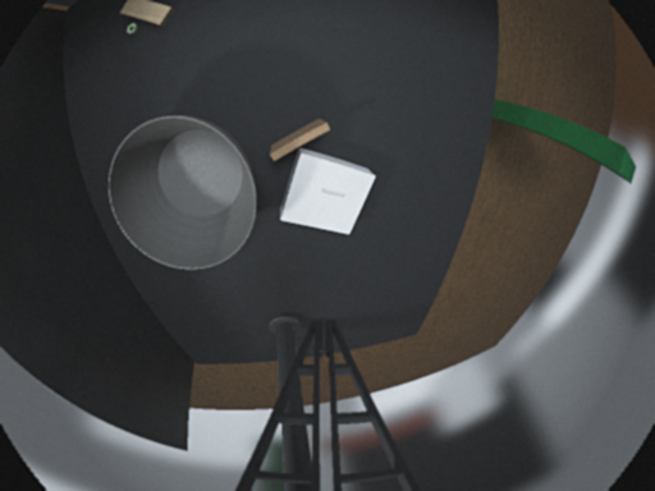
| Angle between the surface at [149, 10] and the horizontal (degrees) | 0 |
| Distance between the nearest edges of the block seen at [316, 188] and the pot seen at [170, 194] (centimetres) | 5.7 |
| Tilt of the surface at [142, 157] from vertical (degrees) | 20 |
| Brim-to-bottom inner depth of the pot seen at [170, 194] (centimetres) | 10.9 |
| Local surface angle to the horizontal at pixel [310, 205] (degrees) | 0 |
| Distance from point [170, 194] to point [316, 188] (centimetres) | 26.4 |
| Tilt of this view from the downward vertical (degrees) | 38 |
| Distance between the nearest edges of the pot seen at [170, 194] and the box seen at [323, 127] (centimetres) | 3.0 |
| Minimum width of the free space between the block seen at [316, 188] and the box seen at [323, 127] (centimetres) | 1.6 |
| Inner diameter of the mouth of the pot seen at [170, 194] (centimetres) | 22.1 |
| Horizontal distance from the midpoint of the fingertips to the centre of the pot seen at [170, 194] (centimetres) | 16.2 |
